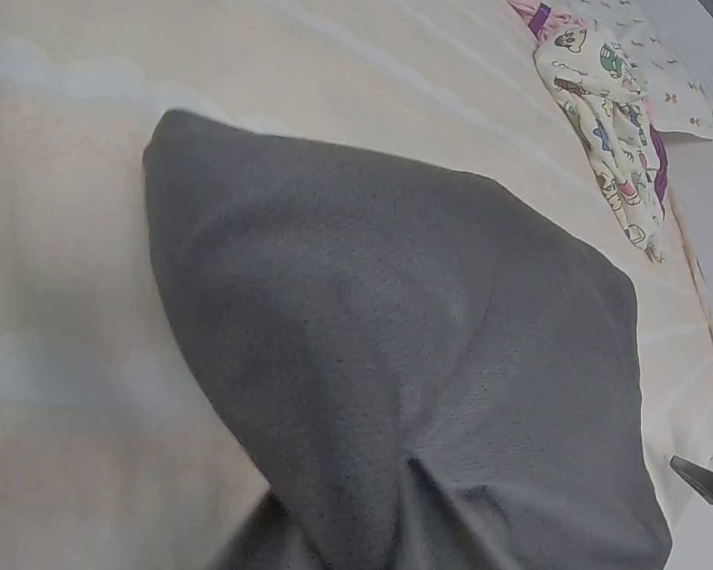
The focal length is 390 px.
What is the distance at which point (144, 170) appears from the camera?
90 millimetres

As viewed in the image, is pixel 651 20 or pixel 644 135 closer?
pixel 644 135

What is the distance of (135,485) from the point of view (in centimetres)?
7.1

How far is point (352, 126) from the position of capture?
146 millimetres

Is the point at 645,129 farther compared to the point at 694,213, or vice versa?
the point at 694,213

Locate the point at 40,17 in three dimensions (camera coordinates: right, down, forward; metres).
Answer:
(-0.092, -0.075, 0.076)

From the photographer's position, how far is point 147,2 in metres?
0.100

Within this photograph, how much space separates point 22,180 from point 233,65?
0.078 meters

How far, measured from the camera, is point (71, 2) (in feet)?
0.272

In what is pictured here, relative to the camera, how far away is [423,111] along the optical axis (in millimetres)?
185

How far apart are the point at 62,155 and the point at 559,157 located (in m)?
0.358

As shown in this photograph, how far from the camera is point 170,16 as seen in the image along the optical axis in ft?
0.344

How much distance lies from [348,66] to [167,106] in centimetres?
9.0

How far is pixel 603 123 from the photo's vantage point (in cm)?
37.3

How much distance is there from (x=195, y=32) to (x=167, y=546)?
14.8 centimetres

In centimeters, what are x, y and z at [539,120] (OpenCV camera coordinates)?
(16.9, -14.8, 31.7)

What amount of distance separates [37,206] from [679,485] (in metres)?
0.561

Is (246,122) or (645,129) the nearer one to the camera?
(246,122)

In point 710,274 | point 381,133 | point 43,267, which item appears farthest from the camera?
point 710,274

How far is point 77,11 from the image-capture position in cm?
8.4

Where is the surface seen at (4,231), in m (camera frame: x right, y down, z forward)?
(-0.076, -0.010, 0.065)

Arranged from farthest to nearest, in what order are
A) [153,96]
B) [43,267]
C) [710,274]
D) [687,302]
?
[710,274] > [687,302] > [153,96] > [43,267]
